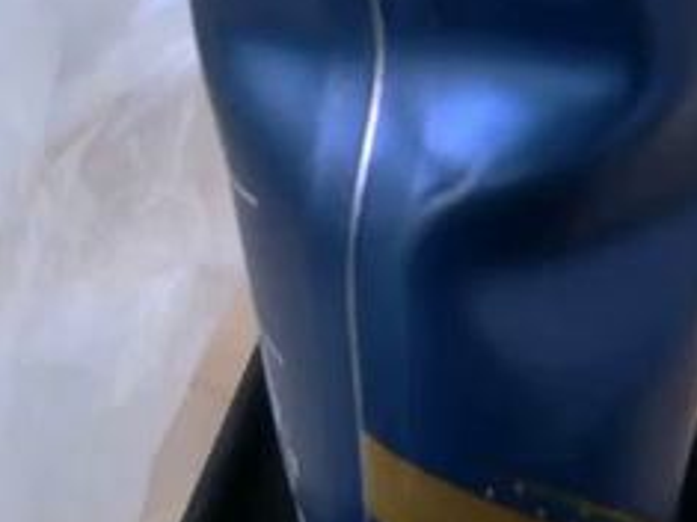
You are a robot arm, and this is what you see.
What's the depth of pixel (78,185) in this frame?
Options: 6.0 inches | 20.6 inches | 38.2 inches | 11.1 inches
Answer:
6.0 inches
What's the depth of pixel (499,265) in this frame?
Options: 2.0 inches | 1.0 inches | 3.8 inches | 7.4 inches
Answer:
2.0 inches
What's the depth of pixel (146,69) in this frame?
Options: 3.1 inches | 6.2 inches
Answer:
6.2 inches
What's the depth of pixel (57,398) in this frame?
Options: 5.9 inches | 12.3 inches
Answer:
5.9 inches
